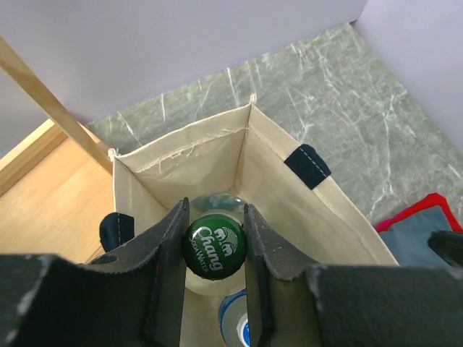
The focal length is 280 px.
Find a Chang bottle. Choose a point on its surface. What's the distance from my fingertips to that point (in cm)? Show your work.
Where the fingertips would meet: pixel (219, 209), depth ~ 14.9 cm
Chang bottle: pixel (214, 240), depth ~ 9.3 cm
Ahead = object depth - fingertip depth = 9.3 - 14.9 = -5.6 cm
Right of the fingertips ~ 0.1 cm
Down from the fingertips ~ 0.4 cm
Distance = sqrt(ahead**2 + right**2 + down**2) = sqrt((-5.6)**2 + 0.1**2 + 0.4**2) = 5.6 cm
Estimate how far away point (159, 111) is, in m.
0.553
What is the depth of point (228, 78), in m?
0.590
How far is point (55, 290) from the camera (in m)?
0.033
